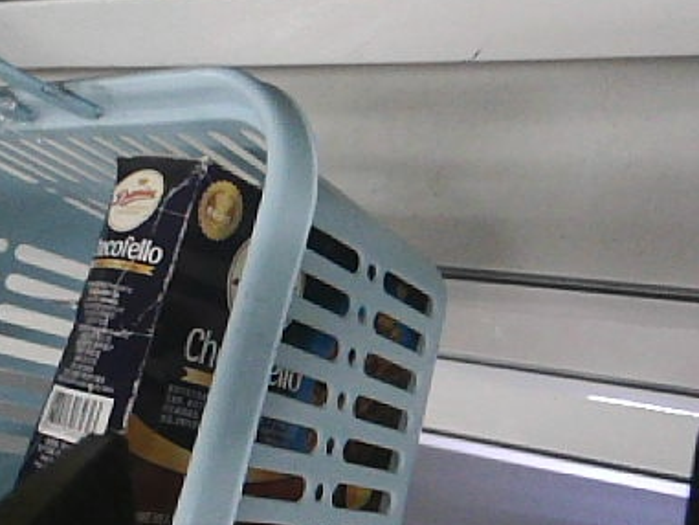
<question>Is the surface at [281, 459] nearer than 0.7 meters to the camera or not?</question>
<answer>yes</answer>
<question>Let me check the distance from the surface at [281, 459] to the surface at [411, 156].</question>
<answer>0.301 meters</answer>
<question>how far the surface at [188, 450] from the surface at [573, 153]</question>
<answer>0.305 meters</answer>
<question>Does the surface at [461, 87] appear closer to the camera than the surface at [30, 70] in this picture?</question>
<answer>no</answer>
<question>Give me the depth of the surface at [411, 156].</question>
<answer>0.560 meters</answer>
